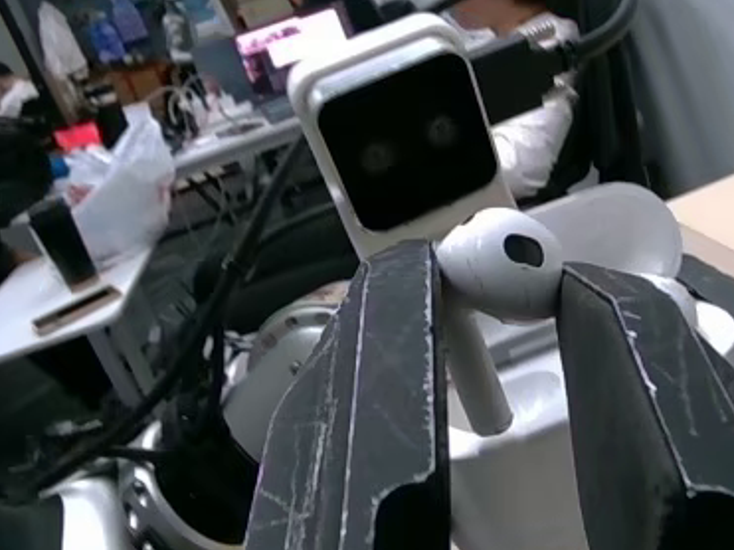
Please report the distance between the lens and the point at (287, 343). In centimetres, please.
29.3 centimetres.

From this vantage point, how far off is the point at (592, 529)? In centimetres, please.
7.9 centimetres.

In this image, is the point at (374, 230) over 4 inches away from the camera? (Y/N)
Y.

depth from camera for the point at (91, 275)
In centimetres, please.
143.4 centimetres.

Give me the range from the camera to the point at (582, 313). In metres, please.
0.085 metres.

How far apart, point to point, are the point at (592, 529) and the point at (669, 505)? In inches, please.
0.8 inches.

